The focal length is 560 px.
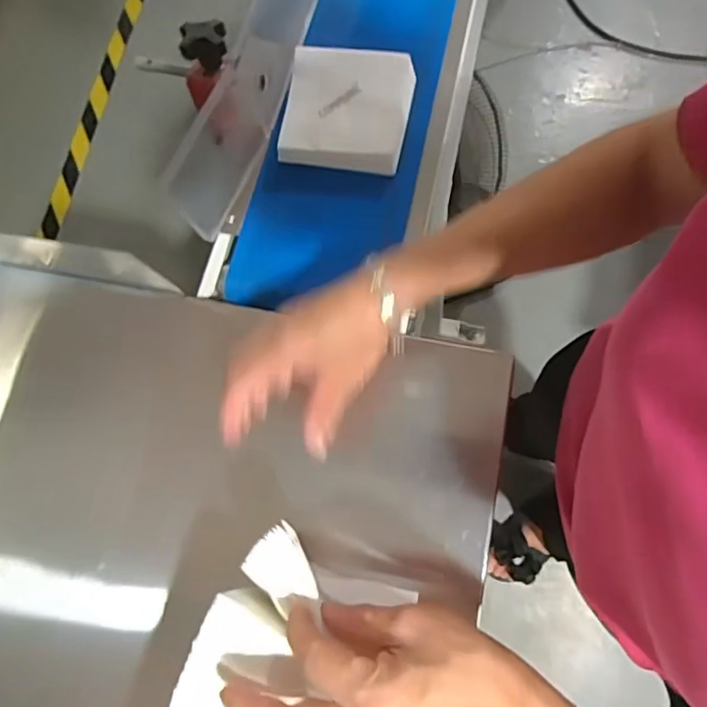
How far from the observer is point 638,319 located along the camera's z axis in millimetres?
247

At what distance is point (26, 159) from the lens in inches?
85.43

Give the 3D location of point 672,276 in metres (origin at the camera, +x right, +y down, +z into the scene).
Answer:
(0.137, -0.034, 0.225)

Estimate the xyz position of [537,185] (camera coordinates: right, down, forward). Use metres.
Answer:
(0.124, -0.113, 0.354)

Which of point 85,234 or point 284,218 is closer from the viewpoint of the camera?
point 284,218

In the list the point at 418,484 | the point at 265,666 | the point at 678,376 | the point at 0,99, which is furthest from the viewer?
the point at 0,99

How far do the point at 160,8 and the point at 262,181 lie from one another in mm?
1522

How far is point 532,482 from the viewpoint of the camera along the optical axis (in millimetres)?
1281

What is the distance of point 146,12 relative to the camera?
65.57 inches

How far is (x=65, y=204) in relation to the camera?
5.316ft

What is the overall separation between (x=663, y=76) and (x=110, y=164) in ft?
5.027

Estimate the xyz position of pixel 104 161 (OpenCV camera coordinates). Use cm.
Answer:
(-67.3, -54.0, 157.8)

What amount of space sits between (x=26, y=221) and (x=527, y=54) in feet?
6.444

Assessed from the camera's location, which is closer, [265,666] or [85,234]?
[265,666]

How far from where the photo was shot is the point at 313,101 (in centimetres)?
54.6

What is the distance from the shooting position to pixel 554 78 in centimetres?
144.6

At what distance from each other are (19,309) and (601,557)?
1.879 ft

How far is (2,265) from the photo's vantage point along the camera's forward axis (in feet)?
1.847

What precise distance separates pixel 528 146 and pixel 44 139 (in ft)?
5.954

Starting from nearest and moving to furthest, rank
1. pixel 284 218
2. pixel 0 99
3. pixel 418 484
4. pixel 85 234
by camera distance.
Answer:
pixel 284 218 → pixel 418 484 → pixel 85 234 → pixel 0 99

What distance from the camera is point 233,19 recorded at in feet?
5.932

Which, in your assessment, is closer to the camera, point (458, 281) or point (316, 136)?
point (458, 281)

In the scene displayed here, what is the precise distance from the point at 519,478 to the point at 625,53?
1.163m
